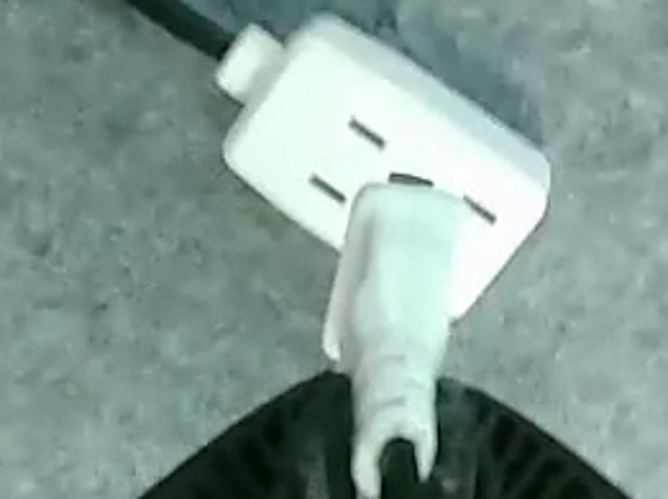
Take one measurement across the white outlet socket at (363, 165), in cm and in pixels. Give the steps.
True size ≈ 3.2 cm
Endpoints: (316, 237), (425, 73)
Size in the image = sqrt((425 - 316)^2 + (237 - 73)^2) = 197 px
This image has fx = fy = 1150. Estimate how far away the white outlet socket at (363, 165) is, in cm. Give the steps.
Depth = focal length * true size / size in the image = 1150 * 3.2 / 197 = 18.7 cm
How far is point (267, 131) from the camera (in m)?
0.184
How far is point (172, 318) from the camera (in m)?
0.215
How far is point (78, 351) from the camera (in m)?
0.217
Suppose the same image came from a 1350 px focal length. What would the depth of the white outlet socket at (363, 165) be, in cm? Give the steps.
Depth = focal length * true size / size in the image = 1350 * 3.2 / 197 = 21.9 cm
